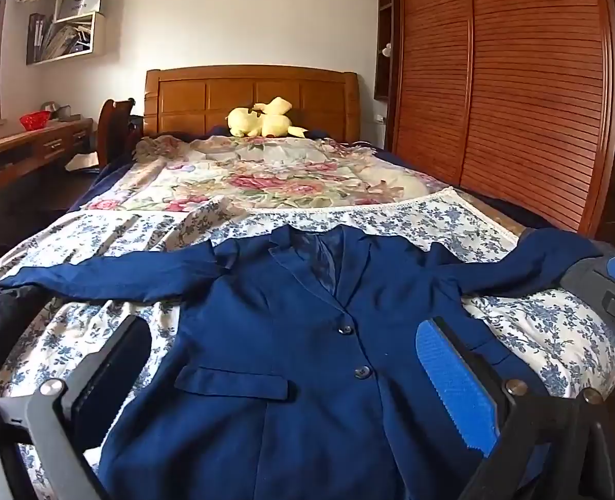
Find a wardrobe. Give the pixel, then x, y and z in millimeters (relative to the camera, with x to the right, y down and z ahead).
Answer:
[520,66], at (788, -636, 804)

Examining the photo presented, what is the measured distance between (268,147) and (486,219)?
119.9 cm

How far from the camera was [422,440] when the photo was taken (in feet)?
0.888

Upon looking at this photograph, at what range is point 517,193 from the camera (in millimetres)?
958

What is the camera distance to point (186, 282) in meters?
0.493

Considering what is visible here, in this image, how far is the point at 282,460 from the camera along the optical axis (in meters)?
0.253

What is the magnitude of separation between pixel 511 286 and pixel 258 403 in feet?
1.708

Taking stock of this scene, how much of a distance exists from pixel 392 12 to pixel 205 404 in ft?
6.851

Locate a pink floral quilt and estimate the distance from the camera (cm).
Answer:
(267,179), 124.0 cm

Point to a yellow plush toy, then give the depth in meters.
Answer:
(267,119), 1.760 meters

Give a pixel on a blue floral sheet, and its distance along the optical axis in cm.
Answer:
[544,327], 43.3 cm

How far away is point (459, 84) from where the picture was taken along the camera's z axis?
3.821 ft

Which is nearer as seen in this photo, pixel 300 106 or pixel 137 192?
pixel 137 192

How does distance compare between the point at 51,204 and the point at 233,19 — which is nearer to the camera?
the point at 51,204

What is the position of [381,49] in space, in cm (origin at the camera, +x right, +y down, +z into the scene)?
(56.1, -143.1, 191.2)

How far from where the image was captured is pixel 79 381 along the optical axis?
64 mm

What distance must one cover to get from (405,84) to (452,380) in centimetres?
190.6

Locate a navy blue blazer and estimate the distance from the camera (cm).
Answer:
[288,348], 40.7 cm

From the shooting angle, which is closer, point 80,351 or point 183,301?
point 80,351

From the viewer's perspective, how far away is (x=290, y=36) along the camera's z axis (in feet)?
5.859

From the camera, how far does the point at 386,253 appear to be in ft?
2.203

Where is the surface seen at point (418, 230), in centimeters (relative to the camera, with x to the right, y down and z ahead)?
(30.0, -4.9, 81.8)
